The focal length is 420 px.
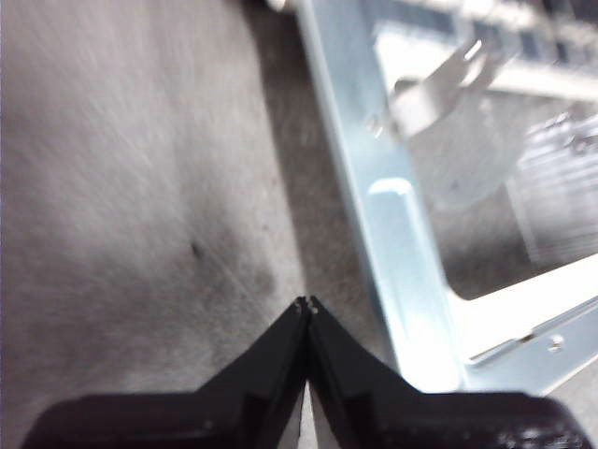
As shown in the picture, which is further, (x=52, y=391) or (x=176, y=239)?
(x=176, y=239)

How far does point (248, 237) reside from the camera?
0.172 meters

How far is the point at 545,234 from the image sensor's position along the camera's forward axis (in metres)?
0.293

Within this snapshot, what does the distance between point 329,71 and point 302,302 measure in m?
0.081

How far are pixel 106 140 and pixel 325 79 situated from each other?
8.1 centimetres

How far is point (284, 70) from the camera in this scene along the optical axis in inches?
8.06

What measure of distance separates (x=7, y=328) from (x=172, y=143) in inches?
3.24

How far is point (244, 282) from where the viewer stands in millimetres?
166

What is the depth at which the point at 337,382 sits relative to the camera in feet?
0.267

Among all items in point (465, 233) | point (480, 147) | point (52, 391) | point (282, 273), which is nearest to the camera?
point (52, 391)

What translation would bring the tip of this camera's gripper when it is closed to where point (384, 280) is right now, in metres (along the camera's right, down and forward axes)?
(0.024, -0.012, 0.014)

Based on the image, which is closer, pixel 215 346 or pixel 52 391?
pixel 52 391

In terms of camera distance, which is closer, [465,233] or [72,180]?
[72,180]

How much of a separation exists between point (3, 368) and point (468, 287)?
0.692ft

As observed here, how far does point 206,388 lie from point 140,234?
84 millimetres

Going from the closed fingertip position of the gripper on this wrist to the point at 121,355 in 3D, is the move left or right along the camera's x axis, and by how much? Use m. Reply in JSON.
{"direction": "left", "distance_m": 0.060}

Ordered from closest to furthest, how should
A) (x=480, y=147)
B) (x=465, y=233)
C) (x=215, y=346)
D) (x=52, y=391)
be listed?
(x=52, y=391) < (x=215, y=346) < (x=465, y=233) < (x=480, y=147)

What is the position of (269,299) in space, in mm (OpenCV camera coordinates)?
(-14, 30, 170)

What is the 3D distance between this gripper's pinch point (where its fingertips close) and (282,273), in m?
0.055

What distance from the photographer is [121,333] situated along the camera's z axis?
13.9cm

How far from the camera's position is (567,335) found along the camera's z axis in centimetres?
18.6

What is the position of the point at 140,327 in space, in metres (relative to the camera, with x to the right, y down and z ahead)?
(-0.055, 0.034, 0.142)

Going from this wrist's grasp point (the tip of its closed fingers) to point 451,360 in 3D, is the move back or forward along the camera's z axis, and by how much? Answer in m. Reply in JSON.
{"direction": "forward", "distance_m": 0.020}

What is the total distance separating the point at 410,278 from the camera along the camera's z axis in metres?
0.143

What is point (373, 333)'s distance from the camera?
0.635 ft

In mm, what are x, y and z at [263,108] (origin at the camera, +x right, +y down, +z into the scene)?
(-19, -53, 193)

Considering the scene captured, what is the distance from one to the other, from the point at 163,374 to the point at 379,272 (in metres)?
0.079
